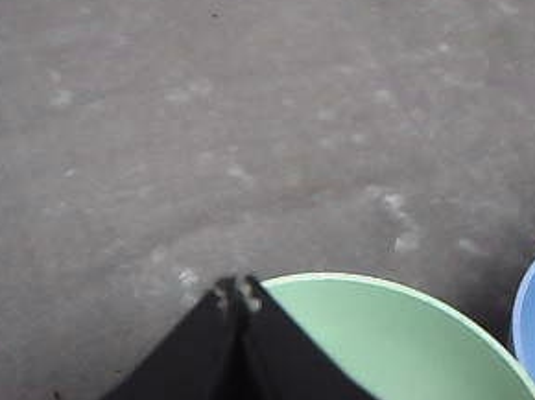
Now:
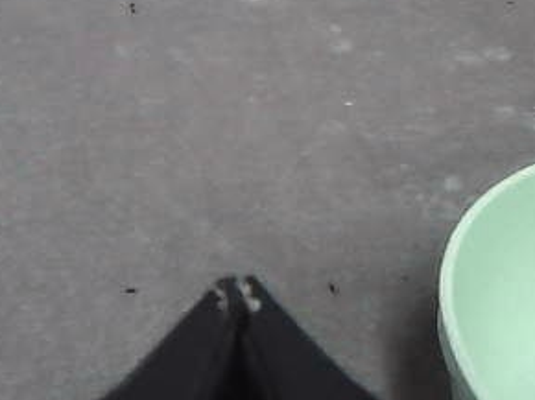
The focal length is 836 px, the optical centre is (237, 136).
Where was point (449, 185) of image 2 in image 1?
[155, 257]
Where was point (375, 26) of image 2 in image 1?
[92, 66]
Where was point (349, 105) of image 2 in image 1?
[69, 175]
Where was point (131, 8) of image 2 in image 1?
out of view
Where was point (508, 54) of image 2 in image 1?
[211, 85]
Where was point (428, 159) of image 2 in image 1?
[139, 229]
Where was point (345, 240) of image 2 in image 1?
[68, 339]
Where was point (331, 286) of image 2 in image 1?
[55, 393]
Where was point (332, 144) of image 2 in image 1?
[55, 228]
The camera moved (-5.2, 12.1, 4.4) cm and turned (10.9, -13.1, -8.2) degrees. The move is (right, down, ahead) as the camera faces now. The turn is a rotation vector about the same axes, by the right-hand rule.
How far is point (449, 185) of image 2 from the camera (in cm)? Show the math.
Match in image 1: (155, 257)
Lens distortion: small
Without the rotation = (155, 257) rotated by (-10.9, 13.1, 8.2) degrees = (318, 427)
Shift in y = 427 - 185 = 242 px
Pixels from centre = 427 - 136 = 291 px
Depth = (focal length × move down - pixels from centre × move ahead) / shift = (836 × 12.1 - 291 × 4.4) / 242 = (10115.6 - 1280.4) / 242 = 8835.2 / 242 = 36.5 cm
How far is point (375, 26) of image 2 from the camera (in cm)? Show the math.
Match in image 1: (92, 66)
Lens distortion: small
Without the rotation = (92, 66) rotated by (-10.9, 13.1, 8.2) degrees = (284, 219)
Shift in y = 219 - 26 = 193 px
Pixels from centre = 219 - 136 = 83 px
Depth = (focal length × move down - pixels from centre × move ahead) / shift = (836 × 12.1 - 83 × 4.4) / 193 = (10115.6 - 365.2) / 193 = 9750.4 / 193 = 50.5 cm
